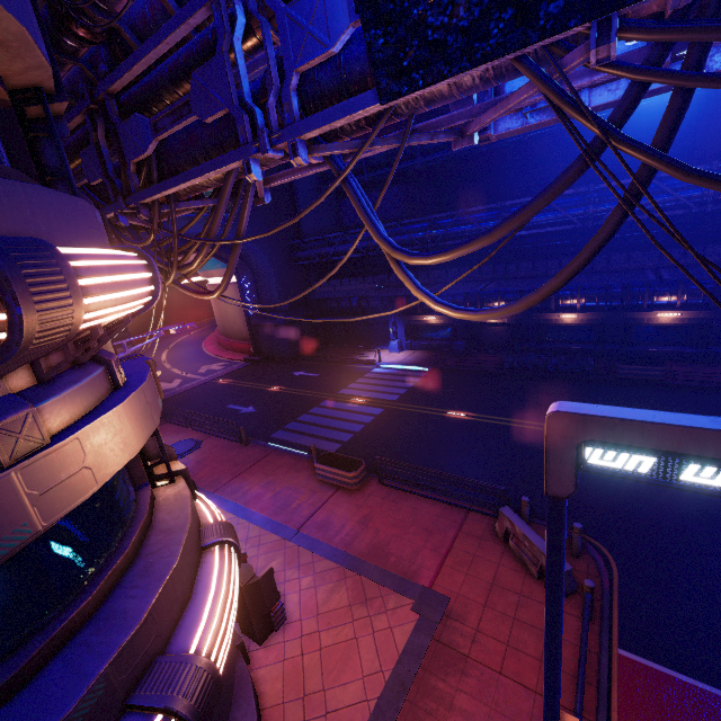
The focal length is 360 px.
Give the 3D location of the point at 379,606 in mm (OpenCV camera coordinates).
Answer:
(493, 6524, 9555)

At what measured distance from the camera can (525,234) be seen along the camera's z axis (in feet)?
79.2

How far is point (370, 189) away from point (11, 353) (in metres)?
33.9

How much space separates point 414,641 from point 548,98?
10646 mm

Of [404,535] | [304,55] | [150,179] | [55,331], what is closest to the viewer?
[55,331]

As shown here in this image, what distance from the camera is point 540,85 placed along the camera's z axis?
381cm

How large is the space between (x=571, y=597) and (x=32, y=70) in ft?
46.5

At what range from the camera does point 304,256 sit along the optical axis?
33312 mm

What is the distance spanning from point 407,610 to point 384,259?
85.5 feet

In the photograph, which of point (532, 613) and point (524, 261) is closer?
point (532, 613)

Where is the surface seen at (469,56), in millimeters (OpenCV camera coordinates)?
(1153, -3221, 3824)

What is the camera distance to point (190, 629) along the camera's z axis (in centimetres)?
465

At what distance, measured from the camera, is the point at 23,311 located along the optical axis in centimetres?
253

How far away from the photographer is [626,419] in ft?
10.6

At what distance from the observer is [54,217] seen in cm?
366

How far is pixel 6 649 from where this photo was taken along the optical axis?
11.6 feet

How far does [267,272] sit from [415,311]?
13986mm

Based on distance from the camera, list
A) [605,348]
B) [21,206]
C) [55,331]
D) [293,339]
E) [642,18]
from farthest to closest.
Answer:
[293,339] > [605,348] > [642,18] > [21,206] > [55,331]

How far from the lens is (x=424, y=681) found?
7.81 meters

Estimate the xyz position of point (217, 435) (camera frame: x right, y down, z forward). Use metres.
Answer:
(-8.15, 4.28, 20.61)

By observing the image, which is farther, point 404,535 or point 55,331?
point 404,535

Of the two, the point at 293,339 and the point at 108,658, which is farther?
the point at 293,339

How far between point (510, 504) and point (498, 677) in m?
5.80
